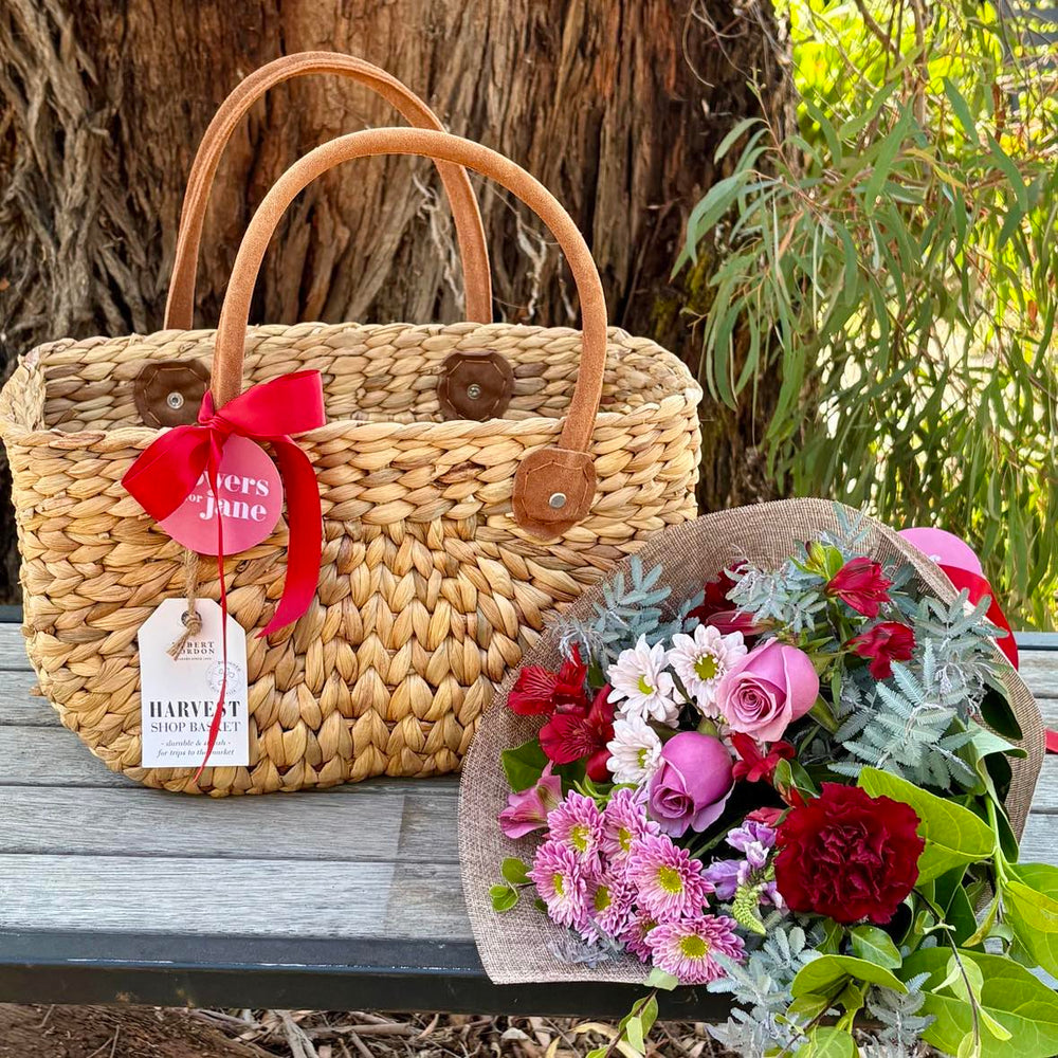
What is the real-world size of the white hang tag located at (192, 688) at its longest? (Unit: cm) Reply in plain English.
Measured along its longest side, the white hang tag located at (192, 688) is about 10.1 centimetres.
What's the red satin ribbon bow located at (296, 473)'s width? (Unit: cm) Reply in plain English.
The red satin ribbon bow located at (296, 473) measures 10.8 centimetres across.
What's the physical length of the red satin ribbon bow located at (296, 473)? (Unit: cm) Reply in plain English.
The true length of the red satin ribbon bow located at (296, 473), not its pixel size, is 22.0 centimetres.
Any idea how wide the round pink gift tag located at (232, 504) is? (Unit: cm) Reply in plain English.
Side to side, the width of the round pink gift tag located at (232, 504) is about 7.0 centimetres.
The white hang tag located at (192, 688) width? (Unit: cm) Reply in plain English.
Width-wise, the white hang tag located at (192, 688) comes in at 6.3 centimetres.
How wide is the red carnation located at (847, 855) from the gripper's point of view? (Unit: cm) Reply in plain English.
A grasp on the red carnation located at (847, 855) requires a jaw opening of about 7.3 centimetres.
